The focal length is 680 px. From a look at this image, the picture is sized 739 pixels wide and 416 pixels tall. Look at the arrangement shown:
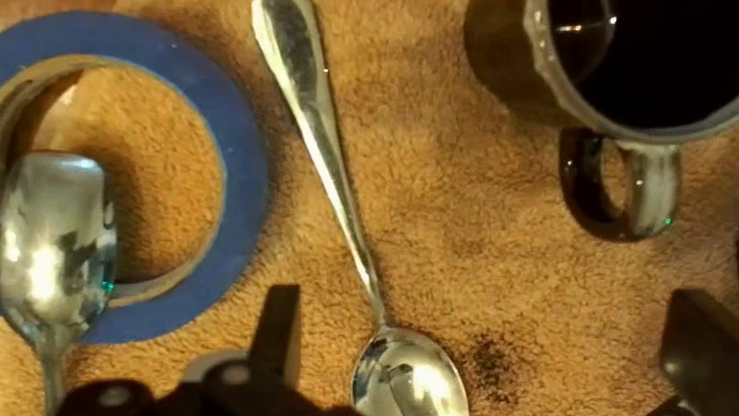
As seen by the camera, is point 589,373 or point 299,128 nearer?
point 299,128

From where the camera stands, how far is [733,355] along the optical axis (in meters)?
0.13

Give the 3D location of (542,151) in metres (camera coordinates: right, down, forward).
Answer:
(0.067, -0.022, 0.265)

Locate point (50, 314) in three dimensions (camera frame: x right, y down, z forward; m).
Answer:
(-0.106, 0.036, 0.220)

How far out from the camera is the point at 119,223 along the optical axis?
9.62 inches

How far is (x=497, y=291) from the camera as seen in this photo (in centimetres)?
27.3

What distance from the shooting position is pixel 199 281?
229mm

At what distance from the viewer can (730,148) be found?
27.7 centimetres

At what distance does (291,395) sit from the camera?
10.9 cm

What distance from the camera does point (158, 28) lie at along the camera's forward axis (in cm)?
21.6

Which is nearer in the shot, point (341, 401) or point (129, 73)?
point (129, 73)

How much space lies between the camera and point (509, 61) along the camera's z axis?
198 mm

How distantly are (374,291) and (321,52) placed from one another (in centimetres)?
9.2

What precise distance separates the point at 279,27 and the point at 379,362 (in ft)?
0.42

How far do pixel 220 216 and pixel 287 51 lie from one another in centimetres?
6.5

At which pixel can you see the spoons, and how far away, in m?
[410,385], 0.260 m

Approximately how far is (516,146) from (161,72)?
0.13 m

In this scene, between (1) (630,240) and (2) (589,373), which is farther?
(2) (589,373)
